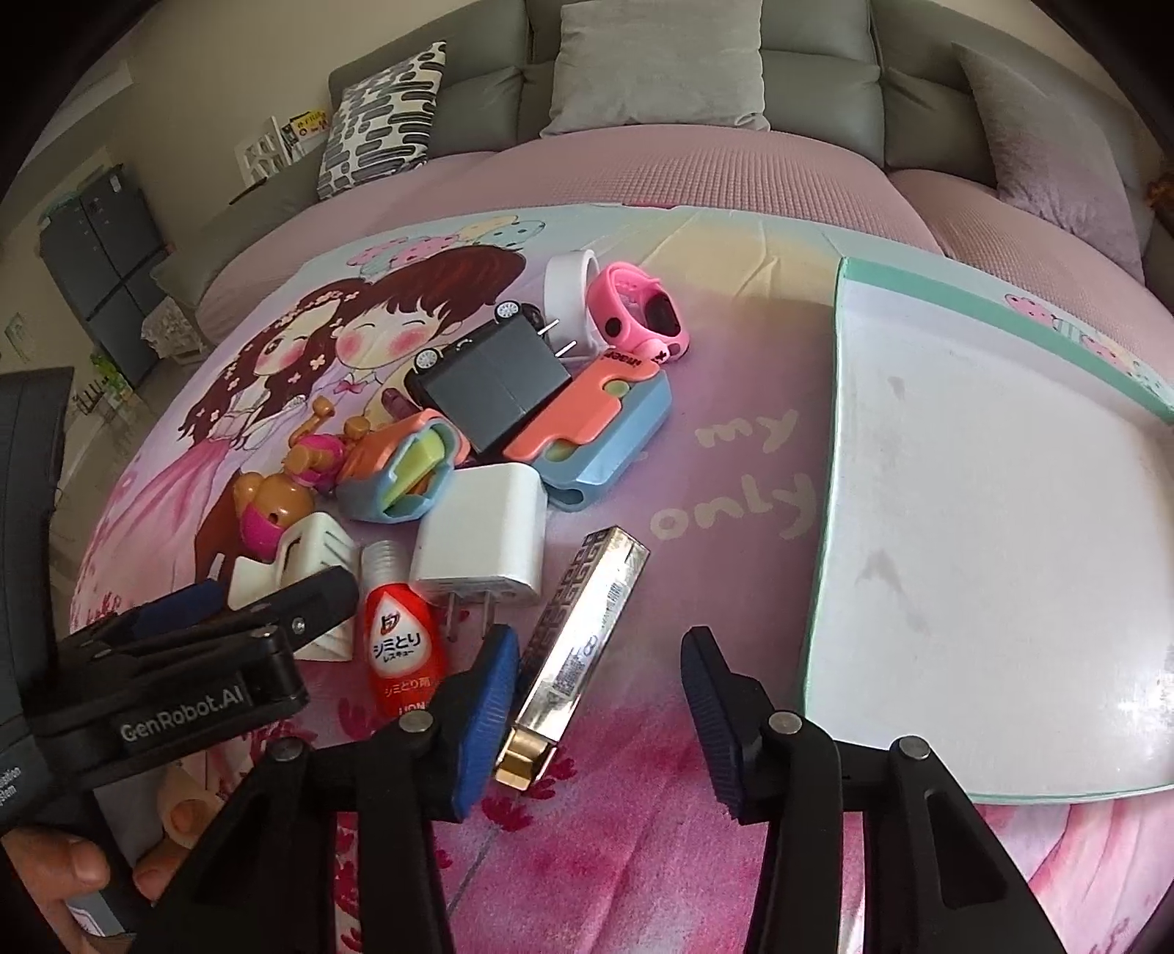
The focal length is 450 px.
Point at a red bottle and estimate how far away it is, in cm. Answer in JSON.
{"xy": [405, 647], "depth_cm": 12.7}
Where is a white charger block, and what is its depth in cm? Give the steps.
Location: (483, 538)
Opposite edges: (419, 529), (544, 537)
Apparent size = sqrt((544 - 419)^2 + (537 - 529)^2) = 125 px
Physical size ≈ 4.1 cm
Depth = focal length * physical size / apparent size = 450 * 4.1 / 125 = 14.8 cm
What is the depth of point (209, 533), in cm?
19.2
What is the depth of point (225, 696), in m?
0.073
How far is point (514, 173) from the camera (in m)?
0.467
